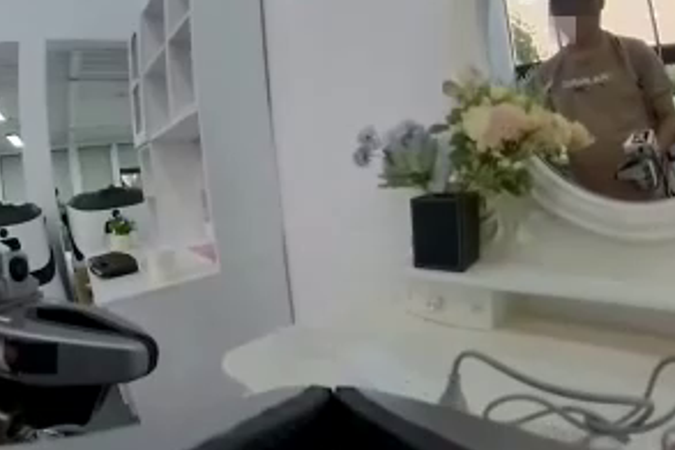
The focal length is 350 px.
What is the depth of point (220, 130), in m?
1.055
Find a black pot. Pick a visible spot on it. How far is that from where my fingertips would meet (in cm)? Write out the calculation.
Where the fingertips would meet: at (309, 378), depth ≈ 10.7 cm
Black pot: at (445, 234), depth ≈ 53.8 cm
Ahead = object depth - fingertip depth = 53.8 - 10.7 = 43.1 cm
Right of the fingertips ≈ 18.9 cm
Down from the fingertips ≈ -2.1 cm
Total distance = √(ahead² + right² + down²) = √(43.1² + 18.9² + (-2.1)²) = 47.1 cm
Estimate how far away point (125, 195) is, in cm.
205.9
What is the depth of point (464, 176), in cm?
53.6
